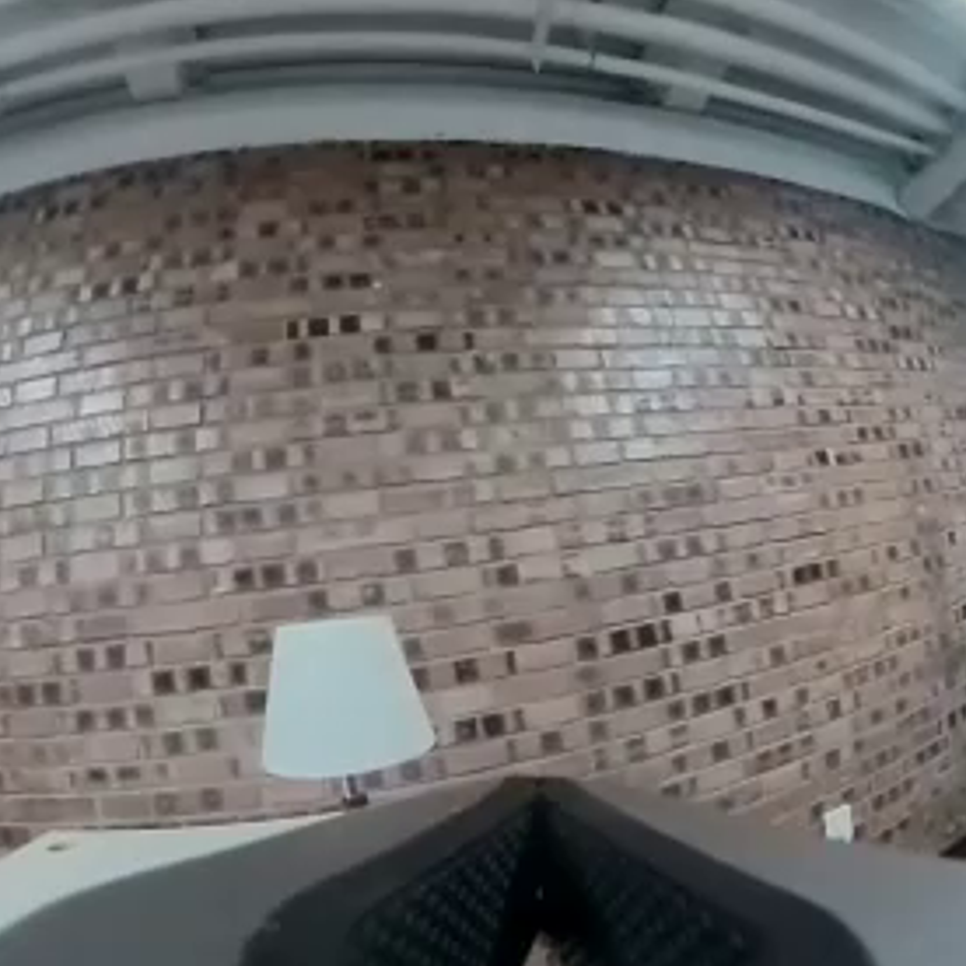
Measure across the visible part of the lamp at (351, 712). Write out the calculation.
Real size ~ 18.4 cm
Endpoints: (267, 712), (425, 712)
Size in the image = 425 - 267 = 158 px
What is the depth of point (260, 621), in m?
0.967
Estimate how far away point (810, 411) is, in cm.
139.7
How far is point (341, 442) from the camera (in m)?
1.070
